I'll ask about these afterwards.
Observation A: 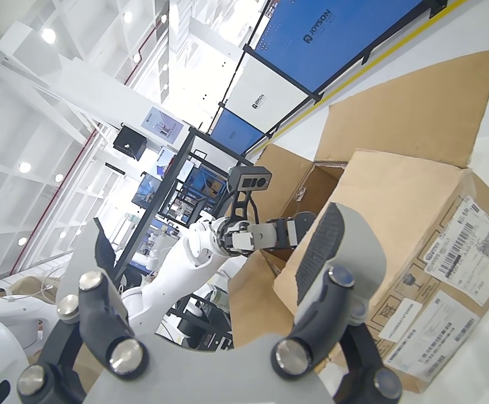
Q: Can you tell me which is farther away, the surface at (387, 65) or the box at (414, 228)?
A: the surface at (387, 65)
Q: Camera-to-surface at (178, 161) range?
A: 1.03 metres
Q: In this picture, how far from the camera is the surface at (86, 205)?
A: 5.72 metres
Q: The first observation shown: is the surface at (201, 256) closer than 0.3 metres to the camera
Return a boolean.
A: false
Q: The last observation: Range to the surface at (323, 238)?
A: 0.10 metres
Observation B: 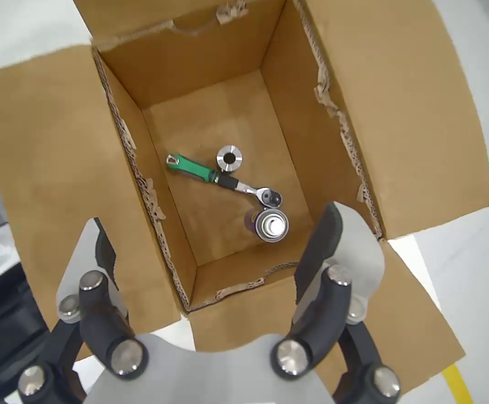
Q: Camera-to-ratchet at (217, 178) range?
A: 0.37 metres
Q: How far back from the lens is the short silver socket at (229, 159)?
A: 0.34 metres
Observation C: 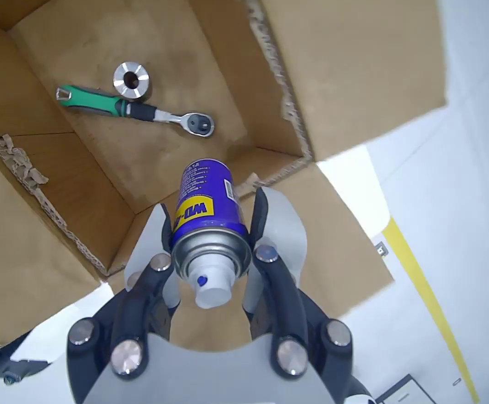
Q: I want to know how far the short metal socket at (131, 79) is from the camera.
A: 0.25 metres
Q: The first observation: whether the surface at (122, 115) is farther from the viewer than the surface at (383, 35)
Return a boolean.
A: true
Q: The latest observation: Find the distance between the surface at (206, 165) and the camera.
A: 0.15 metres
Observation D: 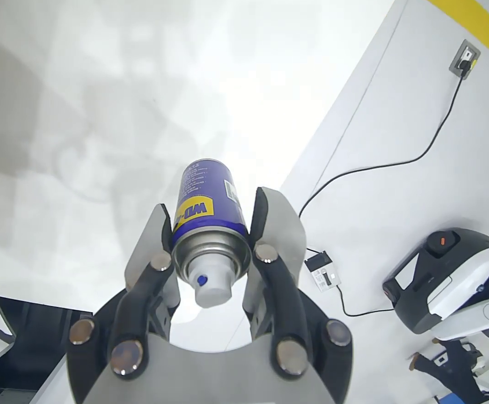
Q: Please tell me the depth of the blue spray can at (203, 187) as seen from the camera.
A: 0.12 metres
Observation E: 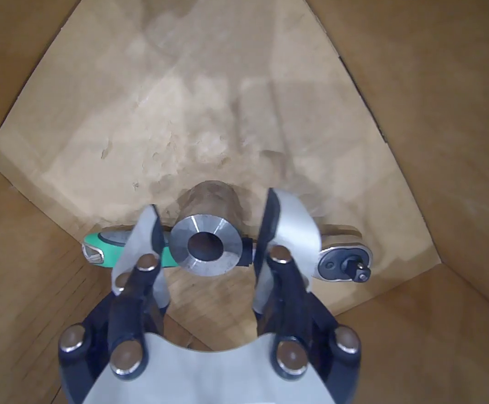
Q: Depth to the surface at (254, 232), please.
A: 0.17 metres
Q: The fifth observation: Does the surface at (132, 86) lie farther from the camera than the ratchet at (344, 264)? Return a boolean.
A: false
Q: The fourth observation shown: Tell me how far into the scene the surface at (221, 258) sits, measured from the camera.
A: 0.10 metres
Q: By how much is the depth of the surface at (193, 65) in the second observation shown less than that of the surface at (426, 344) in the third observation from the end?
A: 1.67 metres
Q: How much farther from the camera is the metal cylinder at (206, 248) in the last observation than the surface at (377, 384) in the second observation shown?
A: 0.04 metres
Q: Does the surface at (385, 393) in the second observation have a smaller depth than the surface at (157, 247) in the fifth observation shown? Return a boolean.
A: true
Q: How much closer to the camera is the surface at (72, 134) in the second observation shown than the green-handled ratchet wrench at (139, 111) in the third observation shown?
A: 0.08 metres
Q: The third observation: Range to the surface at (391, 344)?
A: 1.80 metres
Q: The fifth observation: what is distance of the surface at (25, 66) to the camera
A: 0.11 metres
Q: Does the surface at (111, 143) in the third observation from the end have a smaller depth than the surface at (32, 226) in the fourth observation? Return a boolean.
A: false
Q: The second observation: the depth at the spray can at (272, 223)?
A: 0.29 metres
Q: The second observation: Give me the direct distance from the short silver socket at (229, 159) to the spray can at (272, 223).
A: 0.12 metres
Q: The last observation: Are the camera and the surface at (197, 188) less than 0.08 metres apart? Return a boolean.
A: false
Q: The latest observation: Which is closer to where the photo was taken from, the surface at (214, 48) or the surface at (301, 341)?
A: the surface at (301, 341)
